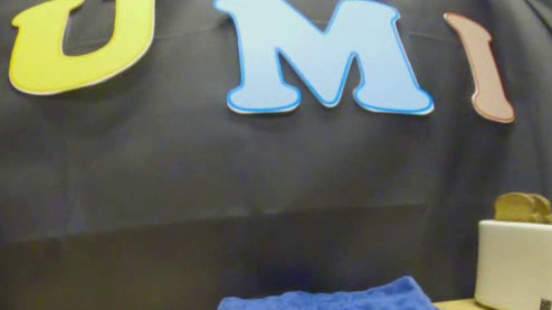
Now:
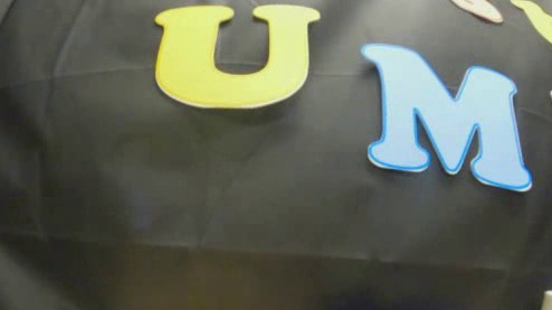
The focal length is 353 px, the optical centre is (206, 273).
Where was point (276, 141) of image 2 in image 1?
[132, 111]
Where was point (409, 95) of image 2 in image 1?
[269, 36]
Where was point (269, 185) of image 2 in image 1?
[126, 157]
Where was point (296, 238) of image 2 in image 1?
[164, 207]
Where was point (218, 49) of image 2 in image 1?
[67, 35]
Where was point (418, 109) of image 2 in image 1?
[280, 47]
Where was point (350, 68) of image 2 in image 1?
[205, 24]
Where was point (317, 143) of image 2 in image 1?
[176, 104]
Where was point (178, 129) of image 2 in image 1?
[36, 121]
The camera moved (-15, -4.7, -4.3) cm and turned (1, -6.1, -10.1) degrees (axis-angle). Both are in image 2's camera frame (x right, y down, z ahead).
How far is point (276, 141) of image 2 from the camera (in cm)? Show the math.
Match in image 1: (132, 111)
Lens distortion: too large to triangulate
Depth by eye ≈ 60.1 cm
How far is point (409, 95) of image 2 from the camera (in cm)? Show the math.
Match in image 1: (269, 36)
Lens distortion: too large to triangulate
Depth by eye ≈ 52.7 cm
